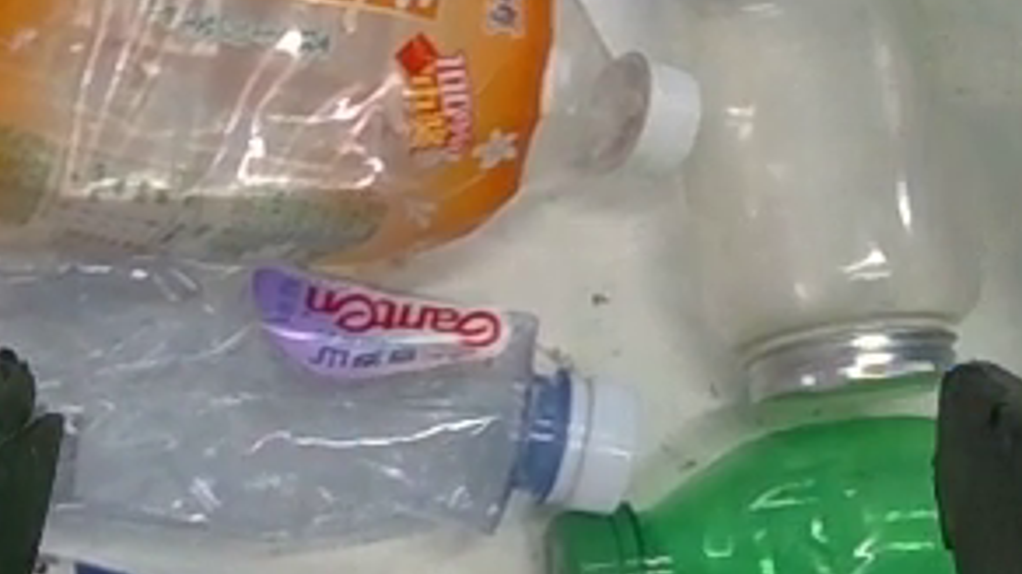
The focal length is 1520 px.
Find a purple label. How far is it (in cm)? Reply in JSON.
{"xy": [351, 334], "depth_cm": 35.7}
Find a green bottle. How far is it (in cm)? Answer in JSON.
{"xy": [785, 554], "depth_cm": 36.1}
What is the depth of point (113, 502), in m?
0.33
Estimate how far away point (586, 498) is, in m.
0.35
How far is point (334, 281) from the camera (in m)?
0.35
